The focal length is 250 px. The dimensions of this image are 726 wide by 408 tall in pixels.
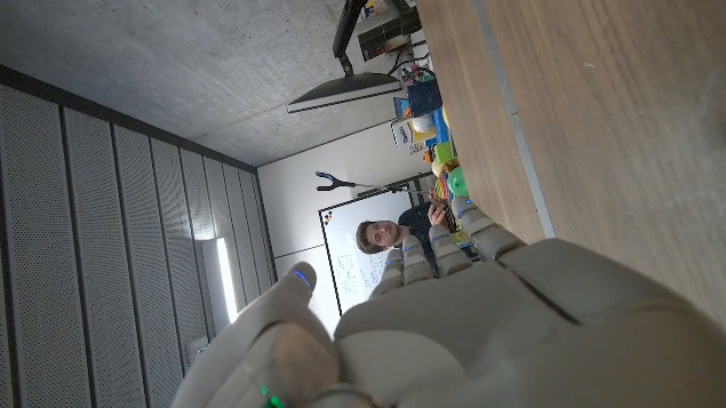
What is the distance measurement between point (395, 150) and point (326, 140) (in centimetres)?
67.1

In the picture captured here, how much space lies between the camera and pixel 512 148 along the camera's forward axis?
0.900 feet

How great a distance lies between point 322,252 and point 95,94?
1.765m

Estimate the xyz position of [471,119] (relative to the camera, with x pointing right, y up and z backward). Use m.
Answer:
(0.163, 0.116, -0.386)

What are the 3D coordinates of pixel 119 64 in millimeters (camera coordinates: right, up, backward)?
(-1099, 576, -1177)

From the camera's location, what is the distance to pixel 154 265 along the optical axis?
1.439 metres

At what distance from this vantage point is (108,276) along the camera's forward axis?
121.5 centimetres

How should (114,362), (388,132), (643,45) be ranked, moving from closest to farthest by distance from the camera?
(643,45) < (114,362) < (388,132)

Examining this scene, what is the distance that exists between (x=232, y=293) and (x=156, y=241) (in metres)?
0.544

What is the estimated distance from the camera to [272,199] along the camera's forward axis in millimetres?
2617

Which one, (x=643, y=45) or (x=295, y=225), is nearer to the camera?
(x=643, y=45)

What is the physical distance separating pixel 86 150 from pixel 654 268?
1919 millimetres

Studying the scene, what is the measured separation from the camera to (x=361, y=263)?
2085mm

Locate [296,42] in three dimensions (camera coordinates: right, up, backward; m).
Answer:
(-0.334, 0.743, -1.316)

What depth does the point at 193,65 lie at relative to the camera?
128.6cm

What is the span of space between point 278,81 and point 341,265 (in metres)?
1.326

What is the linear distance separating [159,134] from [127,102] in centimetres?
29.8

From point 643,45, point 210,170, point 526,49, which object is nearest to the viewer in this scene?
point 643,45

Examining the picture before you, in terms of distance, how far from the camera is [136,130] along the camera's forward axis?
1.547m

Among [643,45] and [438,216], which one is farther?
[438,216]

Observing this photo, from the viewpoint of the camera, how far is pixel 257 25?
1.171m

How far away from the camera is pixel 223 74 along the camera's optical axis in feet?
4.565

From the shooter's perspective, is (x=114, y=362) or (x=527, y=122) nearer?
(x=527, y=122)
